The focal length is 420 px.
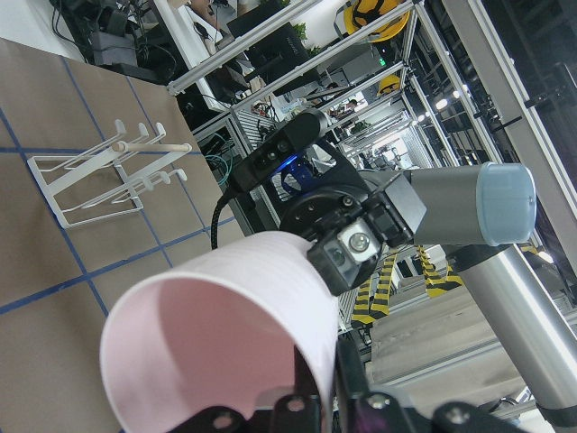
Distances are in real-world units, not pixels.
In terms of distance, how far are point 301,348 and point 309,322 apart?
14 mm

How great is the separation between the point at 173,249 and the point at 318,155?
72.9cm

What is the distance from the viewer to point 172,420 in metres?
0.160

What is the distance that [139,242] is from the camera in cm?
87.7

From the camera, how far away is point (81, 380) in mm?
609

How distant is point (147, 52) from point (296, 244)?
4.436ft

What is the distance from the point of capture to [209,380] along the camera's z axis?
7.04 inches

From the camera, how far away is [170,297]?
6.63 inches

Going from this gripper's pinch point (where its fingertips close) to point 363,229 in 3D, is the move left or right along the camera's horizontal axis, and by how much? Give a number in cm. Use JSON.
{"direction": "right", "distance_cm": 2.1}

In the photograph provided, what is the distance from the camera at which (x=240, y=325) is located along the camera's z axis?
0.199 m

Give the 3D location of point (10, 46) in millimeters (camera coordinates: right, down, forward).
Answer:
(-529, -324, 784)

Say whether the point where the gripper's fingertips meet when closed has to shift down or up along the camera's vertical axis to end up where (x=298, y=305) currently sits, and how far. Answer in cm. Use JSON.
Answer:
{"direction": "up", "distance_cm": 2.9}

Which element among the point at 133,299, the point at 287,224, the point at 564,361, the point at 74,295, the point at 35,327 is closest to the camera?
the point at 133,299

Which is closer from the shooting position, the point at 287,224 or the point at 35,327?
the point at 287,224

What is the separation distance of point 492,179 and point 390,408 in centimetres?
30.3

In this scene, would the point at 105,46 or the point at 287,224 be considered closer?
the point at 287,224

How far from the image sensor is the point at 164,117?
1.250 m

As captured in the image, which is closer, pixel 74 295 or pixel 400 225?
pixel 400 225

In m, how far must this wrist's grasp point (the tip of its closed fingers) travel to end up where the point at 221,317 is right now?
0.057

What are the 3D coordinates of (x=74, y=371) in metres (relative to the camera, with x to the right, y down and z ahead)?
(-0.314, 0.221, 0.604)

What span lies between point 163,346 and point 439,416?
106 mm

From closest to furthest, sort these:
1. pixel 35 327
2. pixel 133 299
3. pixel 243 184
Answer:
pixel 133 299 → pixel 243 184 → pixel 35 327

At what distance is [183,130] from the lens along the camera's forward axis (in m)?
1.332

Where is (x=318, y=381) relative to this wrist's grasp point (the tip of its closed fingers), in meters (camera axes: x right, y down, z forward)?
(-0.004, -0.009, -0.036)

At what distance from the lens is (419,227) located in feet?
1.283

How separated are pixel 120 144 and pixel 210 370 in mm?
554

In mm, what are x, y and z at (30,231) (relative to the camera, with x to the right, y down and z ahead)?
(-402, 20, 643)
